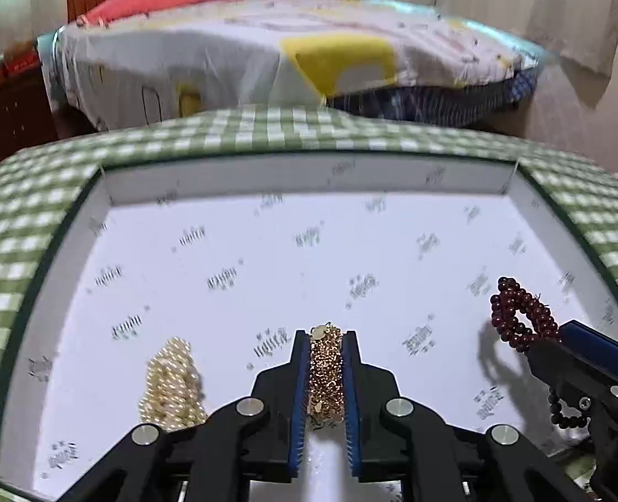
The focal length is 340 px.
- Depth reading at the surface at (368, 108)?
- From the lens, the surface at (368, 108) is about 19.3 in away.
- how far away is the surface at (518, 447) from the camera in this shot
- Relative to the camera, the surface at (518, 447) sits at a depth of 2.2 in.
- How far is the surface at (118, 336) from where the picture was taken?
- The picture puts the surface at (118, 336) at a depth of 5.8 in.
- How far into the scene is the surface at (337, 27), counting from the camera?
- Looking through the camera, the surface at (337, 27) is about 19.8 in away.
